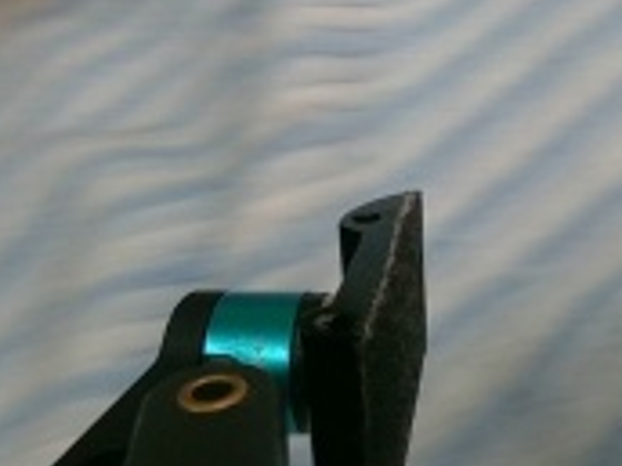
[request] Distance of the spot at pixel 294,402 from the lens in cm?
[reply] Depth: 8 centimeters.
[request] Between the towel seen at 446,12 and the spot at pixel 395,308, what's closest to the camera?
[reply] Looks like the spot at pixel 395,308.
[request] How far back from the lens is the spot at pixel 327,395 in cm?
[reply] It's roughly 7 centimeters from the lens.
[request] Depth-wise, which is further back, the spot at pixel 74,55 or the spot at pixel 352,348?
[reply] The spot at pixel 74,55 is the more distant one.
[request] Checking: how far is the spot at pixel 110,153 from my camera right now in cm?
[reply] Roughly 21 centimeters.
